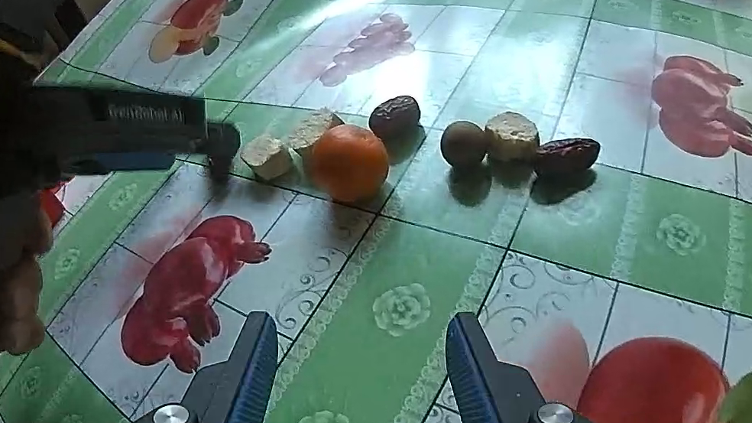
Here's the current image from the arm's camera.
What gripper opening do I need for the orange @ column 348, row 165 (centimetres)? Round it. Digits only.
4
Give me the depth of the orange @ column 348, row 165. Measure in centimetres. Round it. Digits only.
20
